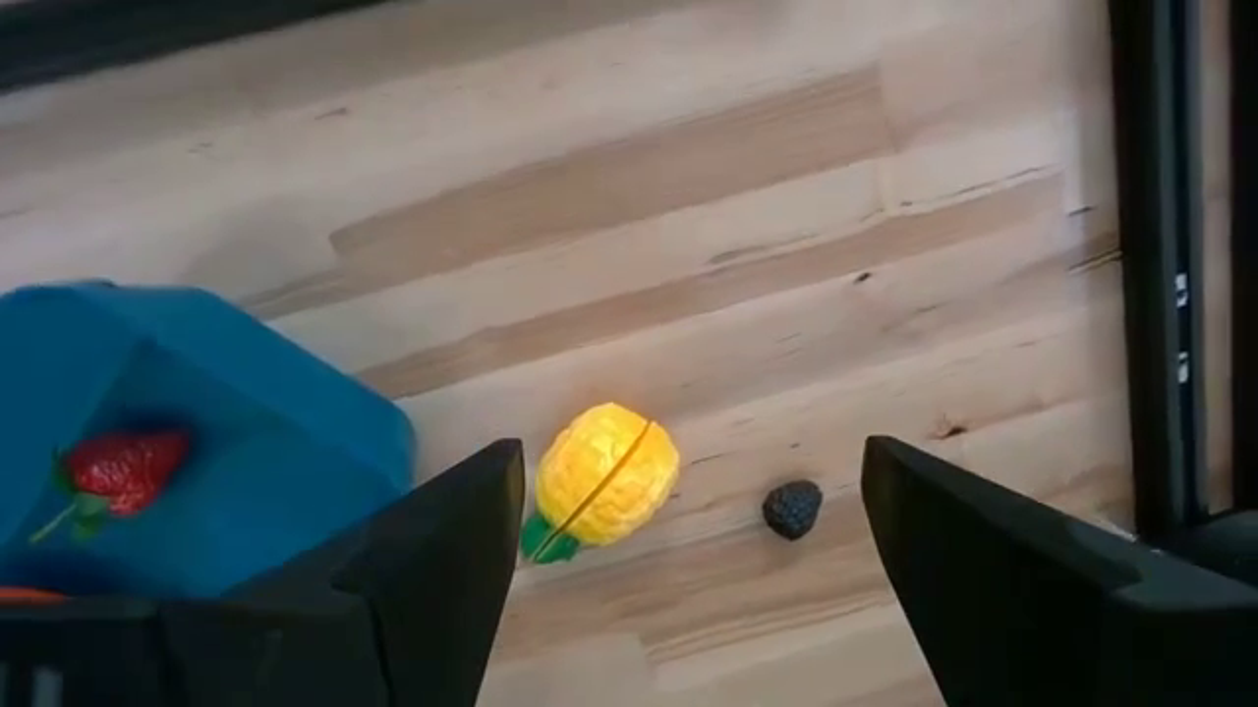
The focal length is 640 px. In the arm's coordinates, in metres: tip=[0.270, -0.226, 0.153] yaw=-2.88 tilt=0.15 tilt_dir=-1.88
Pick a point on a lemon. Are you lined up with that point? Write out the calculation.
Lemon: pixel (604, 472)
Spot straight below the gripper: (636, 309)
Gap right in the picture ≈ -0.015 m
Gap up in the picture ≈ -0.052 m
Picture right, in the arm's axes = (cos(yaw), sin(yaw)) = (cos(-2.88), sin(-2.88)) = (-0.966, -0.259)
Picture up, in the arm's axes = (-sin(yaw), cos(yaw)) = (0.259, -0.966)
Move = gap right · picture right + gap up · picture up = -0.015 · (-0.966, -0.259) + (-0.052) · (0.259, -0.966) = (0.001, 0.054) m
New position = tip + move = (0.270, -0.226) + (0.001, 0.054) = (0.271, -0.172) m
Distance to move = √(0.001² + 0.054²) = 0.054 m
Lined up (within 0.02 m)? 0.054 ≥ 0.02, so no
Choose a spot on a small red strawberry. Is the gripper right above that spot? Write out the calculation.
Small red strawberry: pixel (120, 468)
Spot straight below the gripper: (636, 309)
Gap right in the picture ≈ -0.186 m
Gap up in the picture ≈ -0.048 m
Picture right, in the arm's axes = (cos(yaw), sin(yaw)) = (cos(-2.88), sin(-2.88)) = (-0.966, -0.259)
Picture up, in the arm's axes = (-sin(yaw), cos(yaw)) = (0.259, -0.966)
Move = gap right · picture right + gap up · picture up = -0.186 · (-0.966, -0.259) + (-0.048) · (0.259, -0.966) = (0.167, 0.095) m
New position = tip + move = (0.270, -0.226) + (0.167, 0.095) = (0.437, -0.131) m
Distance to move = √(0.167² + 0.095²) = 0.192 m
Lined up (within 0.02 m)? 0.192 ≥ 0.02, so no
